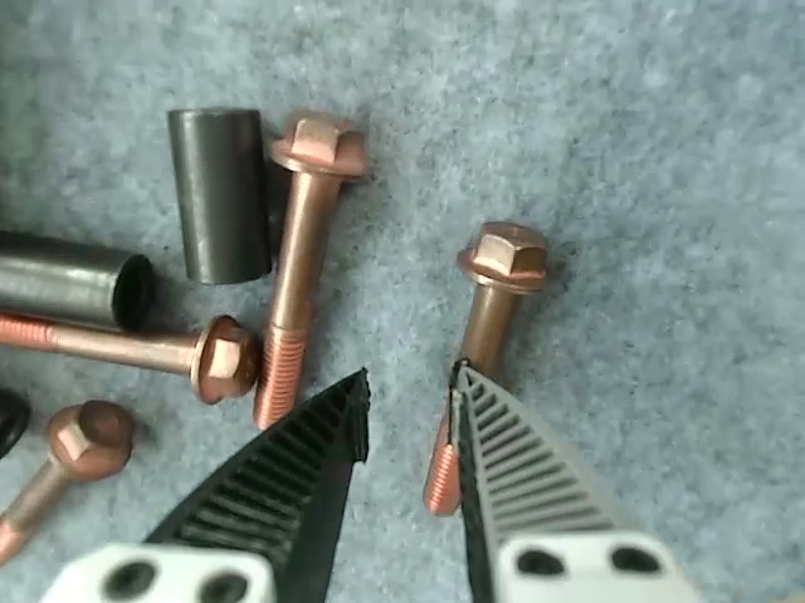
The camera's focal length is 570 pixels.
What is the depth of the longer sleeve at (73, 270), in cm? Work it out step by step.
Physical span ≈ 1.8 cm
Edge pixels: (65, 321), (78, 242)
Span in the image = √((78 − 65)² + (321 − 242)²) = 80 px
Depth = focal length × physical span / span in the image = 570 × 1.8 / 80 = 12.8 cm
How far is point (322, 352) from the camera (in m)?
0.138
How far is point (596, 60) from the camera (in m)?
0.113
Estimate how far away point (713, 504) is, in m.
0.141
